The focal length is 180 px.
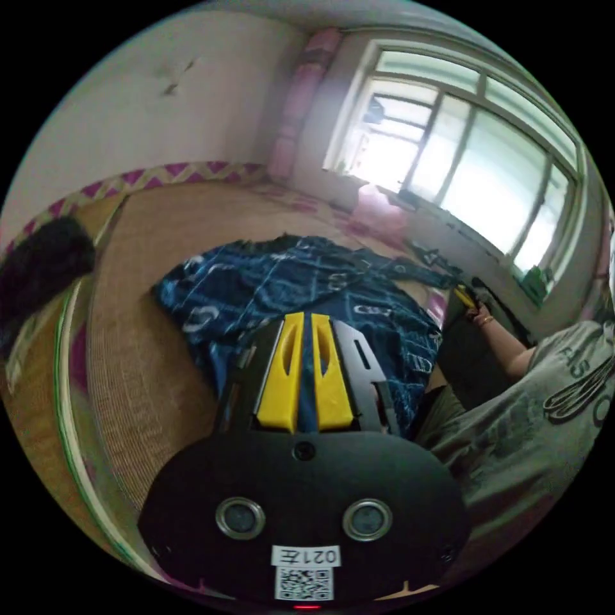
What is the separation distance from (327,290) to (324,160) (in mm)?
1888

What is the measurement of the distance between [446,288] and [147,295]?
138.8cm

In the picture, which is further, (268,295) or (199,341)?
(268,295)

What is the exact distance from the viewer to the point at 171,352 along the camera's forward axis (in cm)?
28.7

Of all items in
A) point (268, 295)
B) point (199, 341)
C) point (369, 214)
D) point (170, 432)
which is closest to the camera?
point (170, 432)

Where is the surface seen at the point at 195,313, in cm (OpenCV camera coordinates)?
(-24.5, -0.1, 34.6)

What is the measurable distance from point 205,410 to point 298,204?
149.6cm

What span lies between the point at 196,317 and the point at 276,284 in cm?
23.0

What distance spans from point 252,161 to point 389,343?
2.54 m

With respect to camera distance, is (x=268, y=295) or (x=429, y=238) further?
(x=429, y=238)

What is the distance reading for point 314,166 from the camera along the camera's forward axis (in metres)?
1.64

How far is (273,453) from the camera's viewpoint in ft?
0.15

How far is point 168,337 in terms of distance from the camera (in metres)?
0.30

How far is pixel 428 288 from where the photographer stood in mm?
816

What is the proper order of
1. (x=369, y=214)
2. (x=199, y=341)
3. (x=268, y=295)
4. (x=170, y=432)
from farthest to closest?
(x=369, y=214)
(x=268, y=295)
(x=199, y=341)
(x=170, y=432)

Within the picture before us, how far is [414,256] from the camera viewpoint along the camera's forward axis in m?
1.19

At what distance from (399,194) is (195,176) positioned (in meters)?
2.13

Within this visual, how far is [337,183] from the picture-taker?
5.343 feet

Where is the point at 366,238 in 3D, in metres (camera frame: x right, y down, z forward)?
(0.369, -0.486, 1.084)

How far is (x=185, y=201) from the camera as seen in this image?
88.4cm

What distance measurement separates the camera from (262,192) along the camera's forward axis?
140.5cm

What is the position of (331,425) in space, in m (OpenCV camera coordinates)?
(0.008, 0.042, 0.061)

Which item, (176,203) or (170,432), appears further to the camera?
(176,203)
